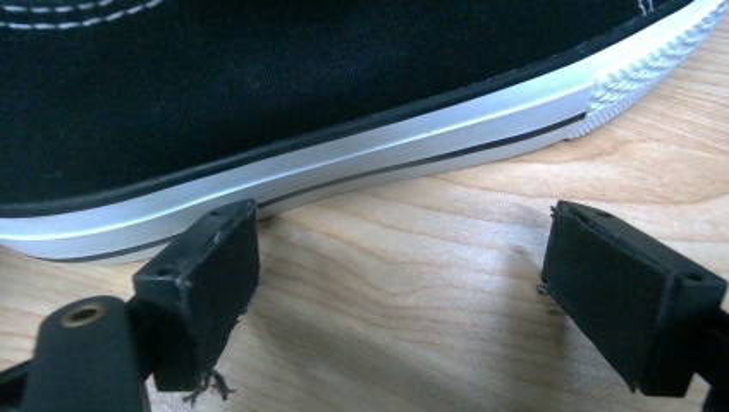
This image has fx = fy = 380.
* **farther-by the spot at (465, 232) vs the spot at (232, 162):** 2.5 centimeters.
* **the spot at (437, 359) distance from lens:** 9.1 centimeters.
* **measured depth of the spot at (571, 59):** 9.4 centimeters.
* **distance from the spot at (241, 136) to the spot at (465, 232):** 6.5 centimeters.
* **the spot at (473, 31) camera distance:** 8.6 centimeters.
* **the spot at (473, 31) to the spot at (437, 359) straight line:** 7.9 centimeters.
